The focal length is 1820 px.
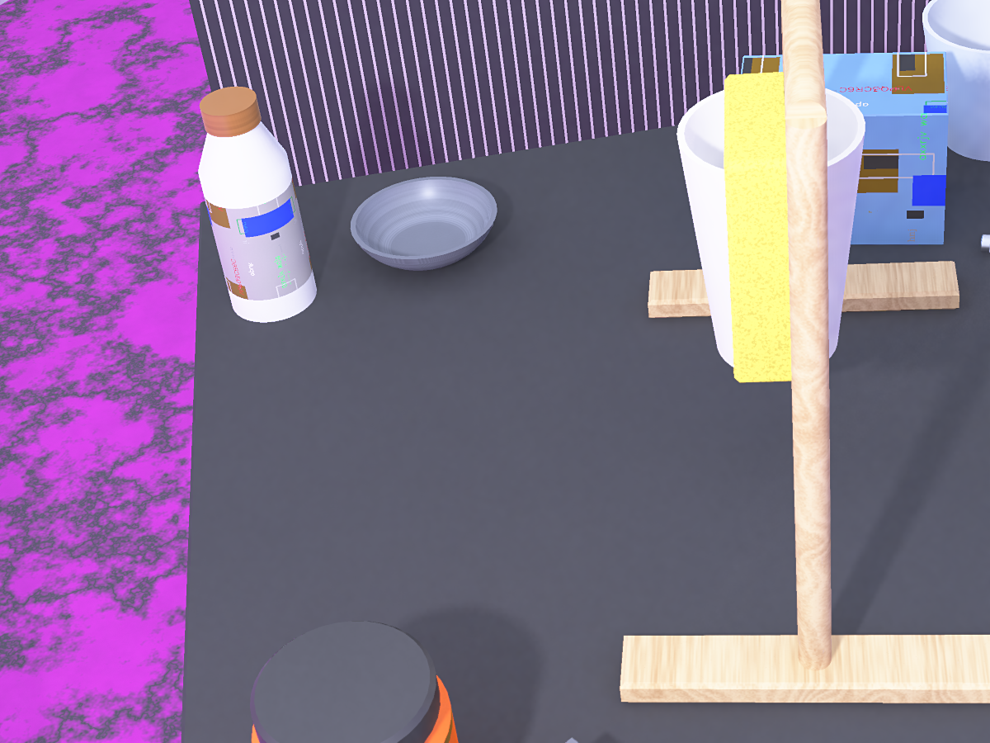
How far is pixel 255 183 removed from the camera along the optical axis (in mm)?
956

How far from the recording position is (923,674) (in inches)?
29.11

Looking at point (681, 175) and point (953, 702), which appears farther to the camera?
point (681, 175)

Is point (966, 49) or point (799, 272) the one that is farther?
point (966, 49)

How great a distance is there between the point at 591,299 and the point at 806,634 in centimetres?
30.1

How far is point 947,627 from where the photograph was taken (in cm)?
77.4

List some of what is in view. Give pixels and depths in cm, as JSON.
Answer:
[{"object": "bottle", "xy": [253, 210], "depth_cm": 96.4}]

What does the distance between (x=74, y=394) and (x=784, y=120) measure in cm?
190.2

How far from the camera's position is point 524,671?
783mm

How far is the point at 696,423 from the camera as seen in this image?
0.898m

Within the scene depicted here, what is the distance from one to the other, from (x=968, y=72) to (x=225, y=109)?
0.408 meters

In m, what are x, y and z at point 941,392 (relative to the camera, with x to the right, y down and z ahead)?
(0.219, 0.010, 0.894)

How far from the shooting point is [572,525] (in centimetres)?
85.1

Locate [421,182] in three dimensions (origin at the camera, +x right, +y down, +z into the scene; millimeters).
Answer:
(-43, -110, 1064)

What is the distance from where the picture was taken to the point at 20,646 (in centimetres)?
207.0

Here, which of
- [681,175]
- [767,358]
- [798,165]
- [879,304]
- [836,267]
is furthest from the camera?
[681,175]

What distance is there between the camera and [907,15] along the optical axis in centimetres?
138.5

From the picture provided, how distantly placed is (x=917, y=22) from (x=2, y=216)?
179.2 cm
